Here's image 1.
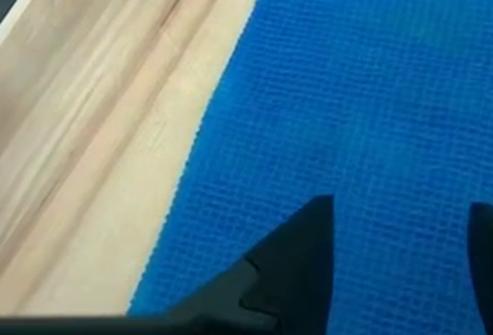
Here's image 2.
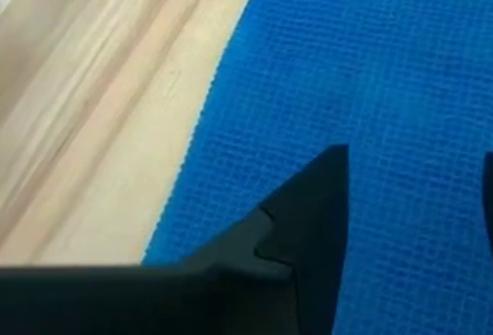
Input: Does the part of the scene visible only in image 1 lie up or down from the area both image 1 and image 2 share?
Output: up
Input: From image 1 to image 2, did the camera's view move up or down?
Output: down
